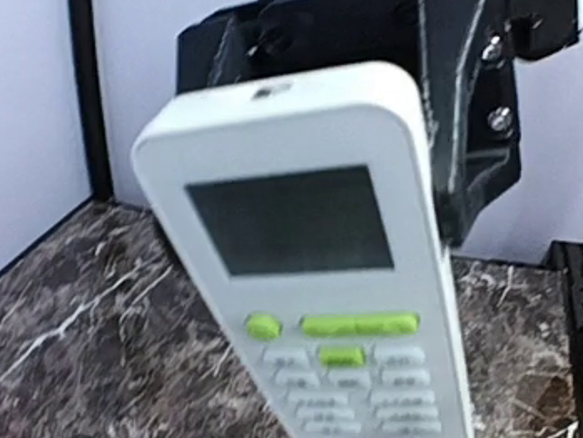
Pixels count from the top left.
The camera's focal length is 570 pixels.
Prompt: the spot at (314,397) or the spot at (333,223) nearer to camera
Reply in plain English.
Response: In this photo, of the spot at (314,397) and the spot at (333,223), the one closer to the camera is the spot at (333,223).

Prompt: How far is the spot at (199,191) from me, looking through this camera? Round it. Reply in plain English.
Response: In camera coordinates, the spot at (199,191) has a depth of 11 centimetres.

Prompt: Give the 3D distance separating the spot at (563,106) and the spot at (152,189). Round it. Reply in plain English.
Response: The real-world distance between the spot at (563,106) and the spot at (152,189) is approximately 69 centimetres.

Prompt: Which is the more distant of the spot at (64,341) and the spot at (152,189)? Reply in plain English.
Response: Of the spot at (64,341) and the spot at (152,189), the more distant from the viewpoint is the spot at (64,341).

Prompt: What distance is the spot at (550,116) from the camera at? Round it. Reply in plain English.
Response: The camera sees the spot at (550,116) at a depth of 69 centimetres.

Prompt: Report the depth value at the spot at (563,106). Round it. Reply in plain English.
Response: From the viewpoint of this photo, the spot at (563,106) is 67 centimetres away.

